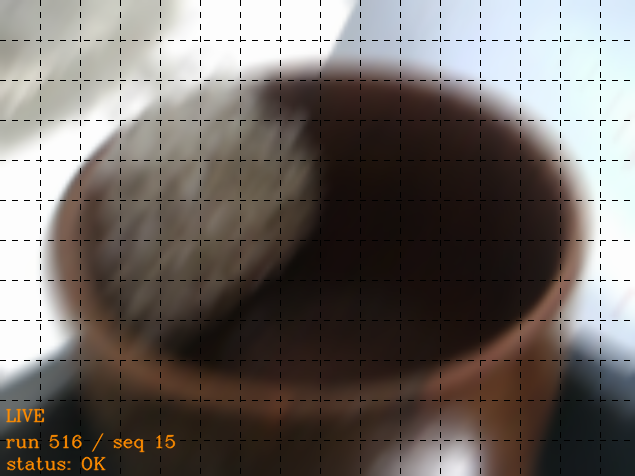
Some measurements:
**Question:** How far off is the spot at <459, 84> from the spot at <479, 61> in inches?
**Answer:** roughly 1.1 inches

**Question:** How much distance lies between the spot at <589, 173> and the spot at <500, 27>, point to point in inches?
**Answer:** roughly 6.8 inches

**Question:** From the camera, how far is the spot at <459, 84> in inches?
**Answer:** roughly 20.1 inches

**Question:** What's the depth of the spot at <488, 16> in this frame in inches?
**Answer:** roughly 19.0 inches

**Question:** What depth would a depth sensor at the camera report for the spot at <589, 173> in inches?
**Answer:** roughly 19.8 inches

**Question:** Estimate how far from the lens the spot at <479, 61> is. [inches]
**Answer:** roughly 19.6 inches

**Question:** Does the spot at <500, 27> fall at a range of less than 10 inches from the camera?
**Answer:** no

